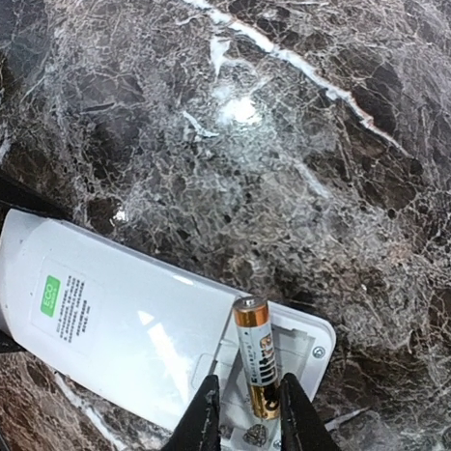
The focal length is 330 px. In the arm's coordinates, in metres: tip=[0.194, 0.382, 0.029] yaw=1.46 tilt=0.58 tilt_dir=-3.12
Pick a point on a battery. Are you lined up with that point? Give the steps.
Battery: pixel (252, 320)
Where the gripper would land: (250, 387)
Error right in the image ~ 0.001 m
Error up in the image ~ 0.023 m
Image right, in the arm's axes = (cos(yaw), sin(yaw)) = (cos(1.46), sin(1.46)) = (0.111, 0.994)
Image up, in the arm's axes = (-sin(yaw), cos(yaw)) = (-0.994, 0.111)
Move = error right * image right + error up * image up = 0.001 * (0.111, 0.994) + 0.023 * (-0.994, 0.111) = (-0.023, 0.004) m
Goal = tip + move = (0.194, 0.382) + (-0.023, 0.004) = (0.171, 0.386) m
Distance to move = sqrt((-0.023)**2 + 0.004**2) = 0.023 m
Lined up (within 0.02 m)? 0.023 >= 0.02, so no
